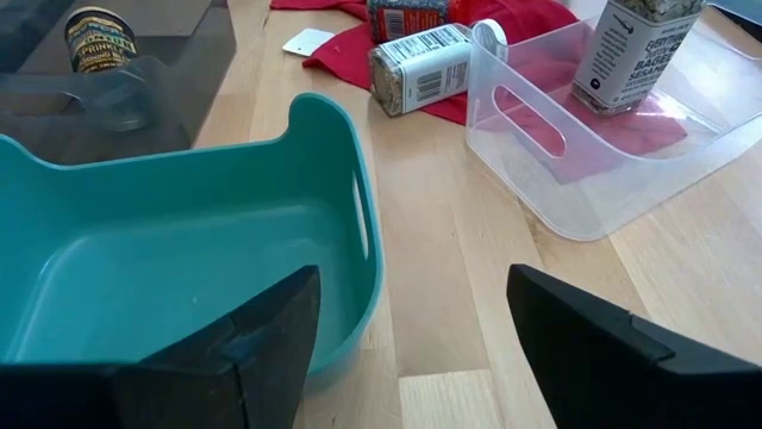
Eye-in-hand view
**Question:** Suppose the teal tray located at <179, 238> gets nudged to the left in the picture; would it end up more centred?
**Answer:** No.

**Question:** Which side of the bottle located at <630, 48> do I put my fingers on to slide it closer to the gripper, right or left, in the camera view?
**Answer:** Right.

